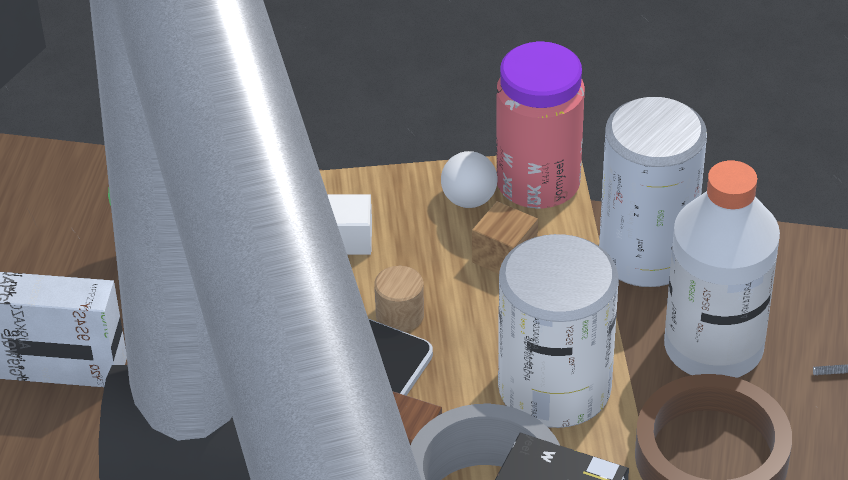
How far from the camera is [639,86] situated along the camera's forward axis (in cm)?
294.8

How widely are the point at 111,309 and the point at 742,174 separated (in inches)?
16.13

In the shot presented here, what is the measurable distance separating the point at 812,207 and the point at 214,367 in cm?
168.1

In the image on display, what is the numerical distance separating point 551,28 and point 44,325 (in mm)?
1703

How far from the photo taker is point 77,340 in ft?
4.679

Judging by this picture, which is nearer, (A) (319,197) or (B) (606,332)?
(A) (319,197)

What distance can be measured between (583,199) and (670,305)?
6.24 inches

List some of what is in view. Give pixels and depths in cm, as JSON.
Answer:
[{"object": "ball", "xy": [469, 179], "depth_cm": 154.0}]

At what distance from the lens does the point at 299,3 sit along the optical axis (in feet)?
10.111

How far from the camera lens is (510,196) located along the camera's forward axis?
156.1cm

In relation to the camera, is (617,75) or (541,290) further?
(617,75)

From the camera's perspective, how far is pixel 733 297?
54.92 inches

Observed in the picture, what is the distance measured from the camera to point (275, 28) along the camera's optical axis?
9.991ft

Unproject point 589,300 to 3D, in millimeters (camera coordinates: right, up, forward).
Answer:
(101, -37, 1354)

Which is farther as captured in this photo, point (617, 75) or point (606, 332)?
point (617, 75)

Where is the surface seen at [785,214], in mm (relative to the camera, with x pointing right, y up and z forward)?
(453, 32, 2775)

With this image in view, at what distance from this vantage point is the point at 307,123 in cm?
290.9

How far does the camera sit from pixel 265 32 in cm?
102.2
